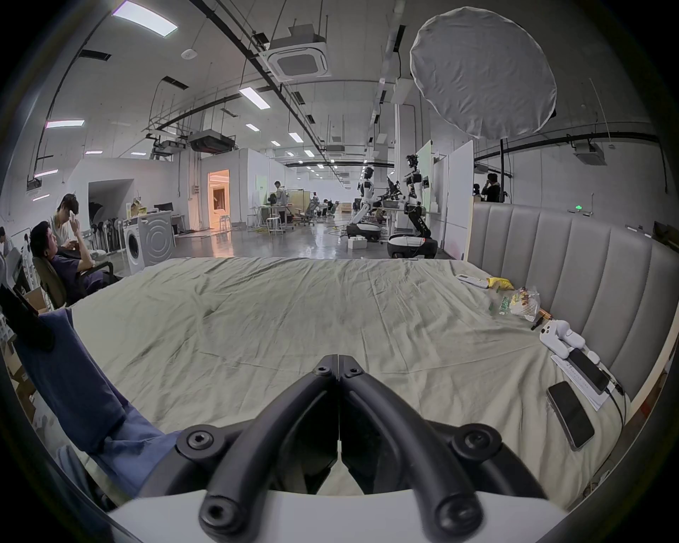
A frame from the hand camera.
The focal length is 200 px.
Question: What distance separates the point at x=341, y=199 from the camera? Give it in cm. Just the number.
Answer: 685.2

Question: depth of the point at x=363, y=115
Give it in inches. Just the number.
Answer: 227.0

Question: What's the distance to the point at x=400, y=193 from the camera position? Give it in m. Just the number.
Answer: 2.431

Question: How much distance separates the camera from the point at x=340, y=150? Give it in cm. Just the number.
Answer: 672.7

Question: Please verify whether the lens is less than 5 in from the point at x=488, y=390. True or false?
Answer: false

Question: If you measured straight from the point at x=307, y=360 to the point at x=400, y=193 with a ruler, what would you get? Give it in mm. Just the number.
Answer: 2540

